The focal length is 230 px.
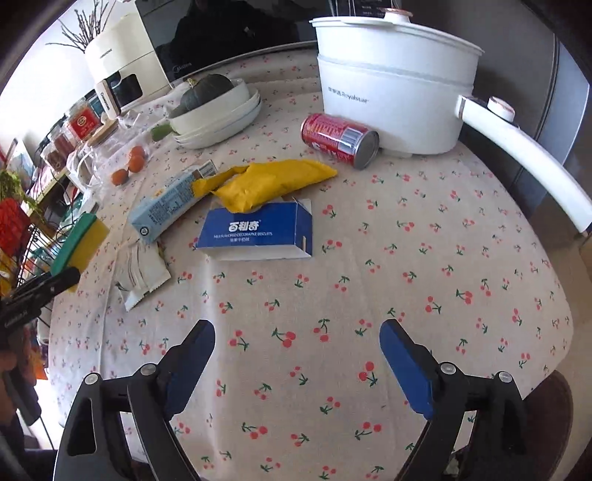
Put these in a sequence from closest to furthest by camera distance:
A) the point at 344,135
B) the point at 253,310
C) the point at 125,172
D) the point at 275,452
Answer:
the point at 275,452, the point at 253,310, the point at 344,135, the point at 125,172

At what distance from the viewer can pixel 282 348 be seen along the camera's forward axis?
155mm

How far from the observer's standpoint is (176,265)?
222 mm

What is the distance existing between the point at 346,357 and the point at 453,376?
3.58 inches

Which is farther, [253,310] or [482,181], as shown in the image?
[482,181]

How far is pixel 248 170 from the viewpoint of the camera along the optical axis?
0.214m

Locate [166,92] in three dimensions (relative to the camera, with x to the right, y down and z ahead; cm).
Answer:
(-32.4, -41.6, 37.9)

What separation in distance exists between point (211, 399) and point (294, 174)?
21.8cm

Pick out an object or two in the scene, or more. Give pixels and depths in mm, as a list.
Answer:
- white torn wrapper (143,276): 204 mm
- yellow wrapper (271,181): 201 mm
- light blue milk carton (166,205): 218 mm
- blue biscuit box (255,231): 187 mm
- red can (338,139): 219 mm
- white electric pot (391,84): 169 mm

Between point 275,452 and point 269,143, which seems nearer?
point 275,452

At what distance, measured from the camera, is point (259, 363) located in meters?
0.151

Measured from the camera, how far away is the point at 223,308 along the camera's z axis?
17.8 centimetres

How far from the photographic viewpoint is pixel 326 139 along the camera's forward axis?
0.750ft

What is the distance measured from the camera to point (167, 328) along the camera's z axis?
18.7 centimetres

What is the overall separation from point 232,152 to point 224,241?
0.183 metres

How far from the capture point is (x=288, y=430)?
0.403 ft

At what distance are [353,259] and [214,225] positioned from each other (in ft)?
0.415

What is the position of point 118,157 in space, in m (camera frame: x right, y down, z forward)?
(-0.439, -0.254, 0.389)
